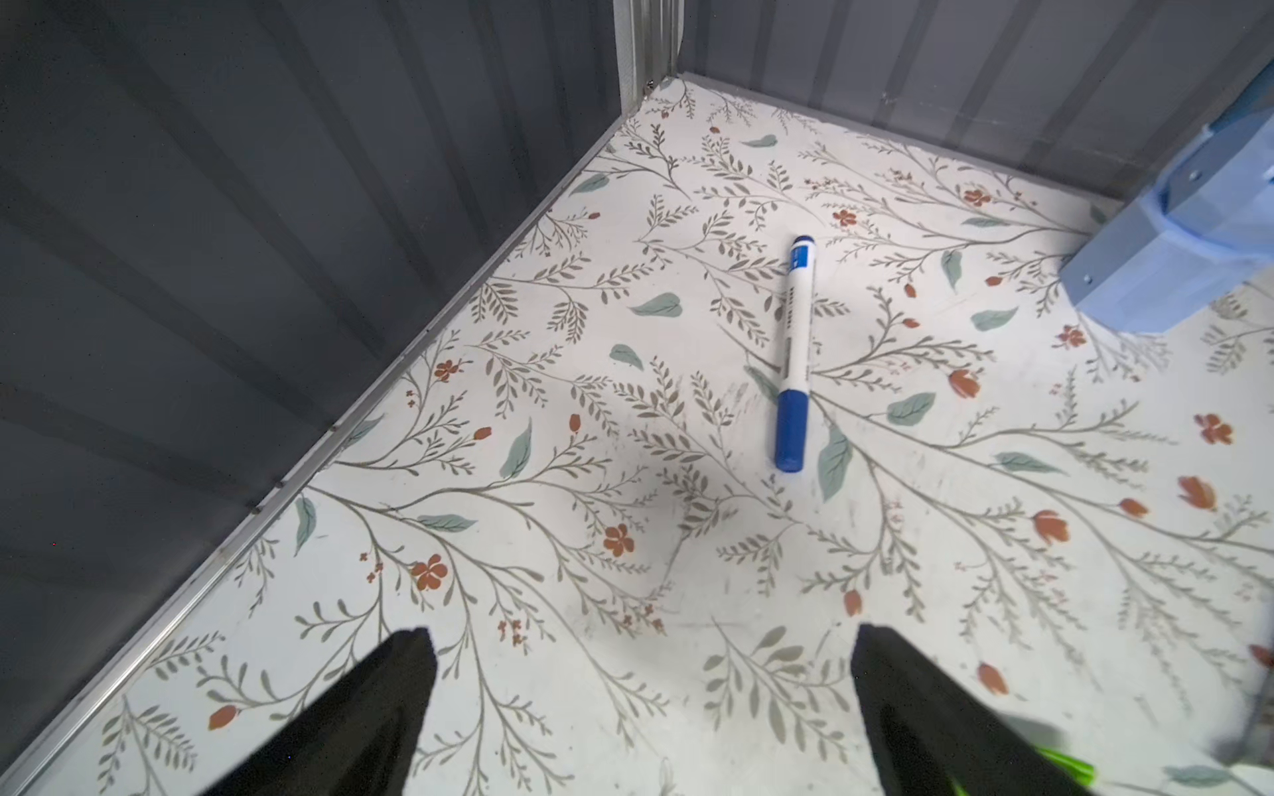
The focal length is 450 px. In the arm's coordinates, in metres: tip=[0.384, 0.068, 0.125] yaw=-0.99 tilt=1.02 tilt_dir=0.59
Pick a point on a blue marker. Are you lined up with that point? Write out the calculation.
Blue marker: at (797, 351)
Where the gripper would land, going straight down: (643, 669)
Gap right in the picture ≈ 0.086 m
Gap up in the picture ≈ 0.138 m
Picture right, in the arm's axes = (cos(yaw), sin(yaw)) = (cos(-0.99), sin(-0.99)) = (0.549, -0.836)
Picture up, in the arm's axes = (-sin(yaw), cos(yaw)) = (0.836, 0.549)
Move = gap right × picture right + gap up × picture up = 0.086 × (0.549, -0.836) + 0.138 × (0.836, 0.549) = (0.163, 0.004) m
New position = tip + move = (0.384, 0.068) + (0.163, 0.004) = (0.547, 0.072) m
Distance to move = √(0.163² + 0.004²) = 0.163 m
Lined up (within 0.02 m)? 0.163 ≥ 0.02, so no
